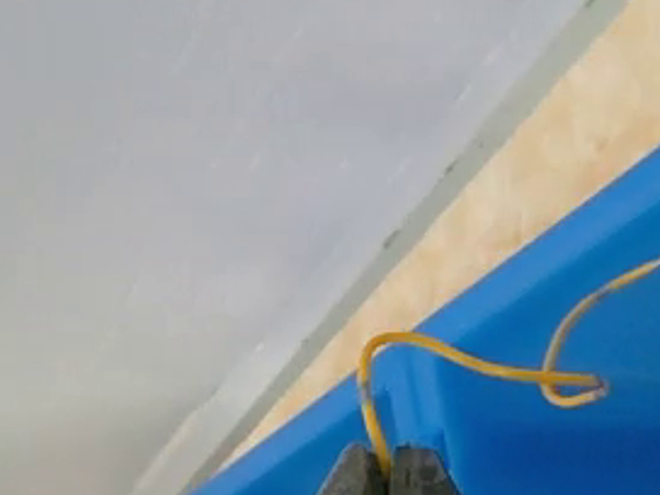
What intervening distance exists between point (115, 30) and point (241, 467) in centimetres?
17.1

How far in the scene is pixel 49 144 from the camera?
0.454 metres

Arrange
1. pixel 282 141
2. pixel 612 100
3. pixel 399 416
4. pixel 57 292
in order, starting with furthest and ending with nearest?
pixel 57 292 > pixel 282 141 > pixel 612 100 > pixel 399 416

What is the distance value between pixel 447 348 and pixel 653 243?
2.41 inches

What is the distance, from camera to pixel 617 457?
292 millimetres

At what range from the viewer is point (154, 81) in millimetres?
437

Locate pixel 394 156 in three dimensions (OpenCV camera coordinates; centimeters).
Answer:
(3.2, -4.2, 50.2)

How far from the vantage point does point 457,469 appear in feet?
0.867

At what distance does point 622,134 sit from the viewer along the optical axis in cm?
38.6

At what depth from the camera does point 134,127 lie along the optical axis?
45.7cm

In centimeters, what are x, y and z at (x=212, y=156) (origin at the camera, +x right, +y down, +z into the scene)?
(-5.1, -4.0, 48.1)

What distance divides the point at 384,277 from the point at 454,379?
0.259 m

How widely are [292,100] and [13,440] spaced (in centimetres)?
31.7

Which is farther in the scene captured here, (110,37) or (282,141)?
(282,141)

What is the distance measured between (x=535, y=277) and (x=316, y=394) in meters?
0.318

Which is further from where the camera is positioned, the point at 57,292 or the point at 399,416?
the point at 57,292

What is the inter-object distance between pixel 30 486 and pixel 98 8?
408 millimetres

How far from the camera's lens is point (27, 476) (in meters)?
0.696

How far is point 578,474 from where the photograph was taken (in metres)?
0.281

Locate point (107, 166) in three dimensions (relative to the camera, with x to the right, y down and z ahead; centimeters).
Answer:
(-9.6, -3.5, 47.3)

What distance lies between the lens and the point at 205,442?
0.676 meters

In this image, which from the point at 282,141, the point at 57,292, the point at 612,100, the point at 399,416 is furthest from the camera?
the point at 57,292
